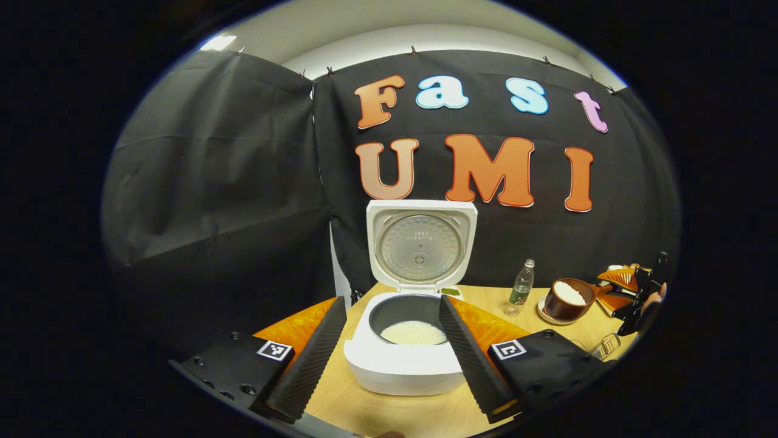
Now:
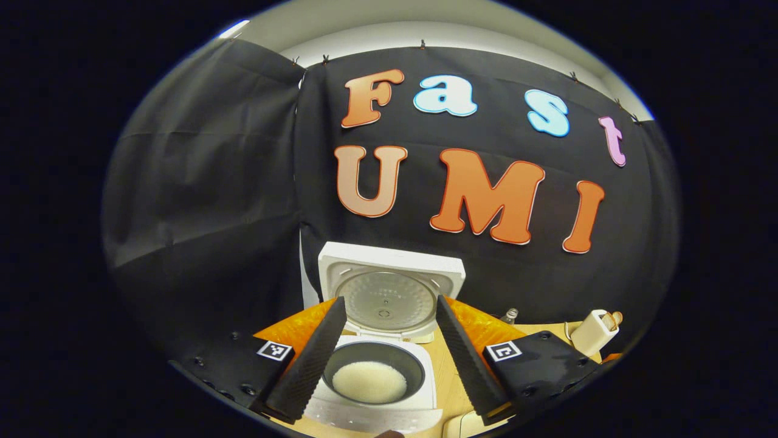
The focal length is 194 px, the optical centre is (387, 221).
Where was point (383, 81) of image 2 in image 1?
[387, 86]
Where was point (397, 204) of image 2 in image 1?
[416, 185]
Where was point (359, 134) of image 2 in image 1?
[374, 133]
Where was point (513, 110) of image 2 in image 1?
[498, 97]
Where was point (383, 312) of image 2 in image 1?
[418, 258]
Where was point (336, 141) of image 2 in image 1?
[355, 141]
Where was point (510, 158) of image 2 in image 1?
[503, 136]
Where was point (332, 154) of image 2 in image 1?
[353, 153]
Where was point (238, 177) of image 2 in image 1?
[273, 175]
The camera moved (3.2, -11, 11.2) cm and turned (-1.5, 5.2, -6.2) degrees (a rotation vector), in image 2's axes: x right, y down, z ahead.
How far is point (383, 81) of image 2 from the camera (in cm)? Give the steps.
In image 1: (387, 86)
Lens distortion: too large to triangulate
Depth by eye: about 63.1 cm
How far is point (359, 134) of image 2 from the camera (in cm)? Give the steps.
In image 1: (374, 133)
Lens distortion: too large to triangulate
Depth by eye: about 71.6 cm
